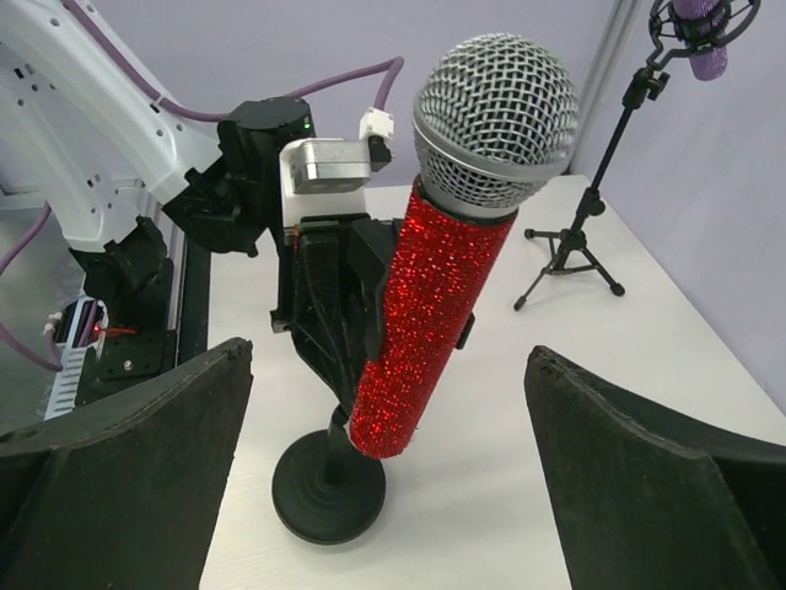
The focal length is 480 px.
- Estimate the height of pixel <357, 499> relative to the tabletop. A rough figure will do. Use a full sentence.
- Pixel <357, 499> is 0.03 m above the tabletop.
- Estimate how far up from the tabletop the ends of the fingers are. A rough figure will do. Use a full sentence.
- To bring its tips level with the tabletop, the hand must descend 0.38 m.
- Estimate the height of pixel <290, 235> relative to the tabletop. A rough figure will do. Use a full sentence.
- Relative to the tabletop, the height of pixel <290, 235> is 0.30 m.
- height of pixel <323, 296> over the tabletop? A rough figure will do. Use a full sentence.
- Measured up from the tabletop, pixel <323, 296> is at 0.27 m.
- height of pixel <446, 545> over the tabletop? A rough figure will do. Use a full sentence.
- Relative to the tabletop, the height of pixel <446, 545> is 0.00 m.
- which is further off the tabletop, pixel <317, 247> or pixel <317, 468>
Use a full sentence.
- Of pixel <317, 247> and pixel <317, 468>, pixel <317, 247> is higher.
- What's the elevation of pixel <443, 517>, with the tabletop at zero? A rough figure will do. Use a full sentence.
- Relative to the tabletop, the height of pixel <443, 517> is 0.00 m.
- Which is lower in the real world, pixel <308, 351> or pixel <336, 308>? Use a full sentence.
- Of pixel <308, 351> and pixel <336, 308>, pixel <308, 351> is lower.
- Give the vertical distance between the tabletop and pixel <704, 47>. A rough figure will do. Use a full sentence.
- Relative to the tabletop, the height of pixel <704, 47> is 0.34 m.
